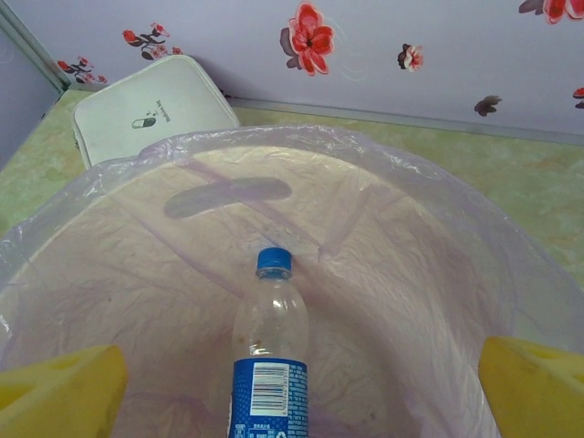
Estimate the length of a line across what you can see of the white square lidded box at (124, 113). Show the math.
Actual size ≈ 24.0 cm
Edge pixels: (73, 128), (217, 87)
Size in the image = sqrt((217 - 73)^2 + (128 - 87)^2) = 150 px
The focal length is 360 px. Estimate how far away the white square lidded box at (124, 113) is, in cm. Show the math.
Depth = focal length * actual size / size in the image = 360 * 24.0 / 150 = 57.6 cm
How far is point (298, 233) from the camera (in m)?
0.284
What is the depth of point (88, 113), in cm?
57.5
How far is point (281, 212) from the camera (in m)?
0.262
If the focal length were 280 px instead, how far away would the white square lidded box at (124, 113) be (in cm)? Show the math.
Depth = focal length * actual size / size in the image = 280 * 24.0 / 150 = 44.8 cm
